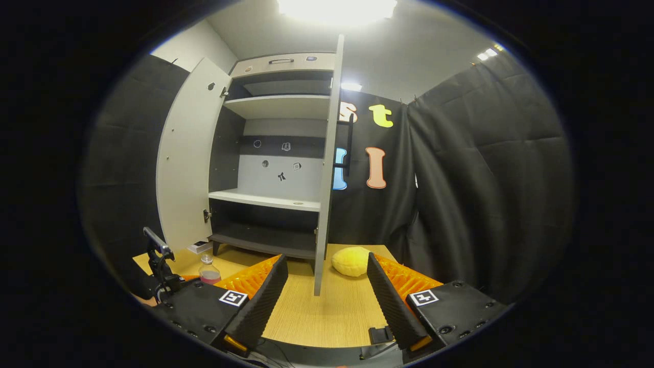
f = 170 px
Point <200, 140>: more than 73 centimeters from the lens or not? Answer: Nope
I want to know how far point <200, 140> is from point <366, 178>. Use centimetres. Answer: Estimated: 94.4 centimeters.
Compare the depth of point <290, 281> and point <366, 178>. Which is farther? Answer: Farther: point <366, 178>
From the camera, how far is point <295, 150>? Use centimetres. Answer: Approximately 85.7 centimeters.
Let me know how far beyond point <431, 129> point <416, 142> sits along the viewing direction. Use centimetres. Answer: Around 15.9 centimeters, I think.
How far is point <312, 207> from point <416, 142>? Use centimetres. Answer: It comes to 100.0 centimeters.
